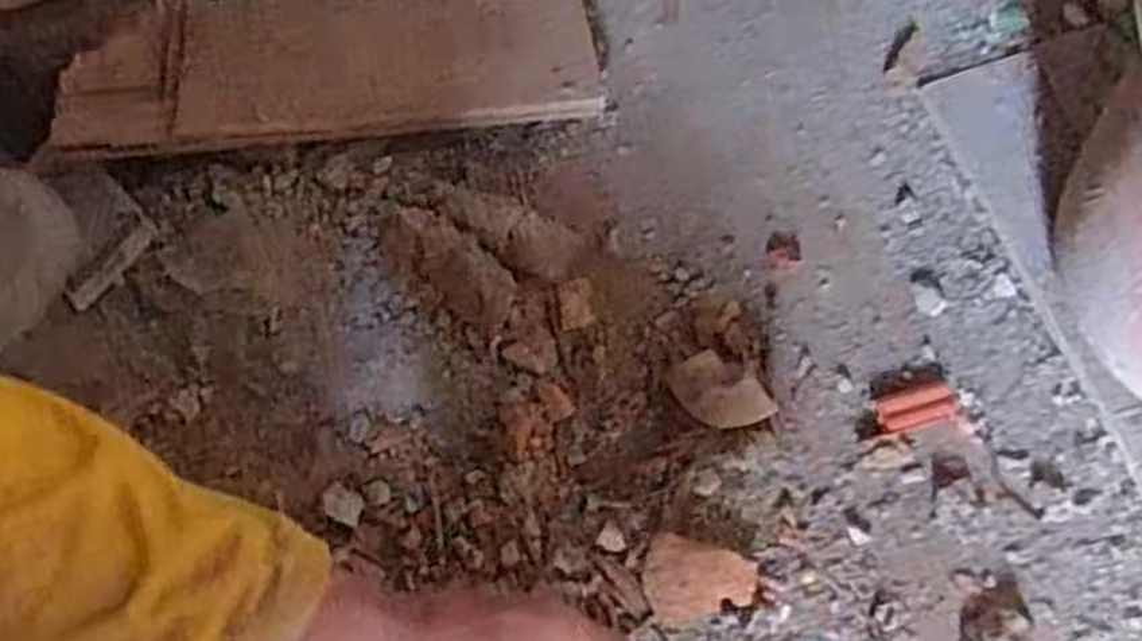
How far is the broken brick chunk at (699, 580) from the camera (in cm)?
48.4
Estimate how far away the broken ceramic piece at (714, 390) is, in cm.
50.3
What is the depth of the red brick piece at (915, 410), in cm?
51.4
